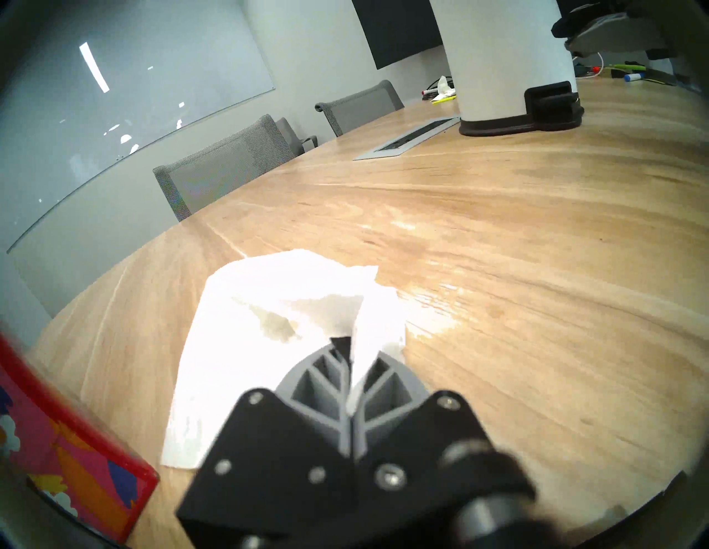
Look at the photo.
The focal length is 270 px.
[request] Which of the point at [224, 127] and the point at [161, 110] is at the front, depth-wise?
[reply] the point at [161, 110]
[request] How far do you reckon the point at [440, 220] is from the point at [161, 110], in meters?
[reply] 2.62 m
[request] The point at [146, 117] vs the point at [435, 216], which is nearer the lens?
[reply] the point at [435, 216]
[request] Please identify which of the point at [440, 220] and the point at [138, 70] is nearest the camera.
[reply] the point at [440, 220]
